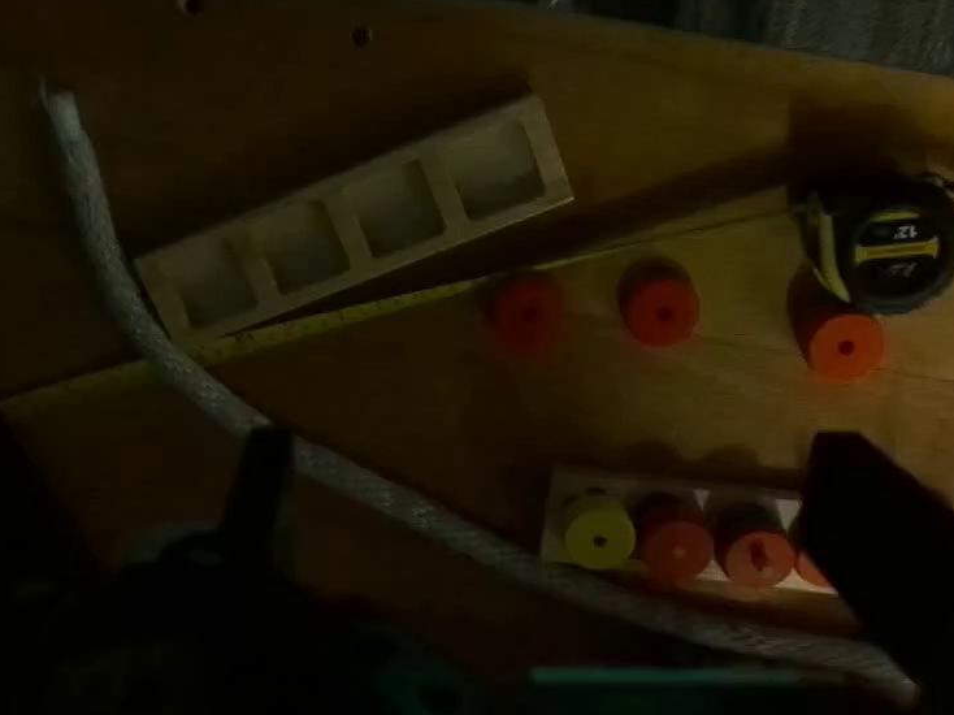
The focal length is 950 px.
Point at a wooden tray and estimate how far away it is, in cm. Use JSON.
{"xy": [347, 221], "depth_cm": 46.5}
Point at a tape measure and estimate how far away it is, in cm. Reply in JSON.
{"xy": [897, 250], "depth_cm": 42.9}
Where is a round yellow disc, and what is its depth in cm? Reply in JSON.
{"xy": [598, 531], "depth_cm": 49.2}
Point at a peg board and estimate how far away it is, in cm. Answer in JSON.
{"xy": [631, 488], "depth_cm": 50.7}
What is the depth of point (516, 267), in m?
0.476
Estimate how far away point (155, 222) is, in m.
0.484
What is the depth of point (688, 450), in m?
0.507
